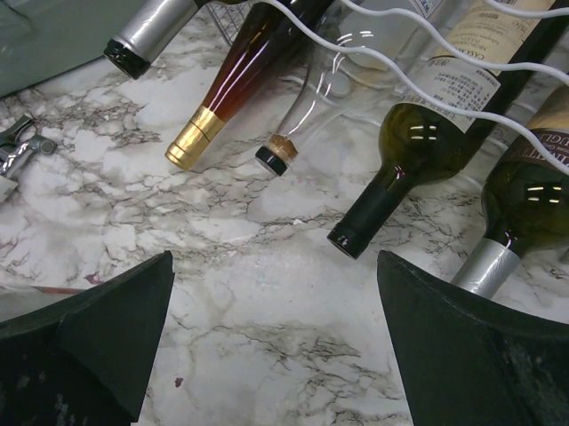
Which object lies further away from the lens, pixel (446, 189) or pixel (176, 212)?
pixel (176, 212)

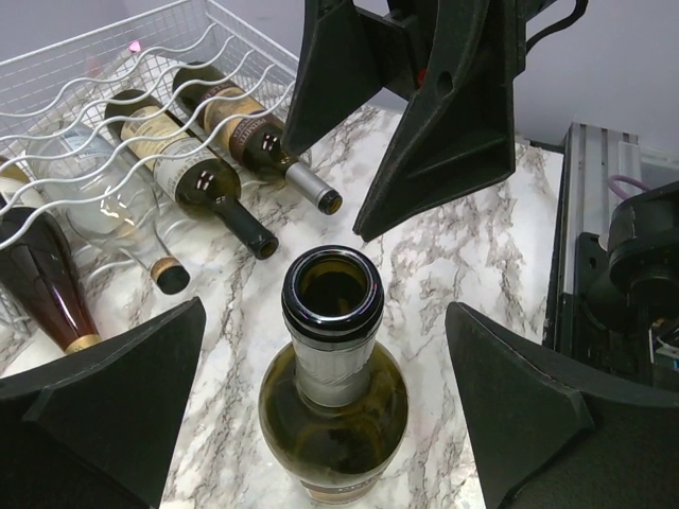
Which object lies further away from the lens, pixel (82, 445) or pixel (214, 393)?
pixel (214, 393)

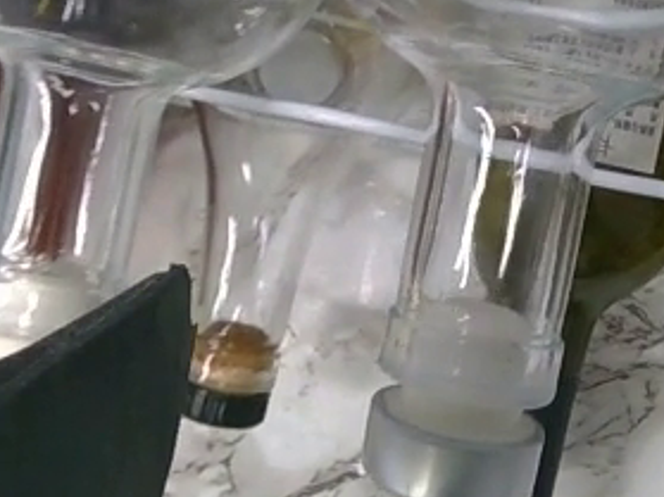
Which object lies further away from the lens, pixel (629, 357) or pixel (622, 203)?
pixel (629, 357)

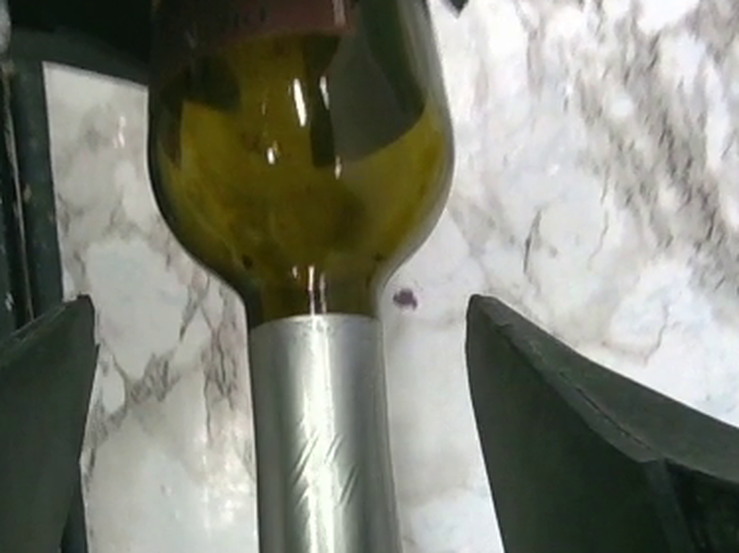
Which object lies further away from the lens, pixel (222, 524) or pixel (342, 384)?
pixel (222, 524)

